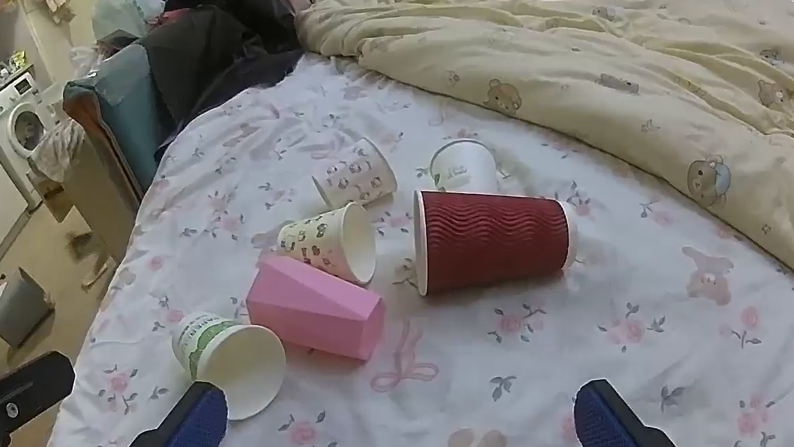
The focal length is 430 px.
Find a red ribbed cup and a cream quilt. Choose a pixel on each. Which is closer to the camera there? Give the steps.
Red ribbed cup: pixel (472, 239), depth ≈ 30.9 cm
Cream quilt: pixel (703, 79), depth ≈ 43.0 cm
Depths: 30.9 < 43.0
Closer: red ribbed cup
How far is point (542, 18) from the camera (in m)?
0.677
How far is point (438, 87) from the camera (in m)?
0.600
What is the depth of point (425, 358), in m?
0.313
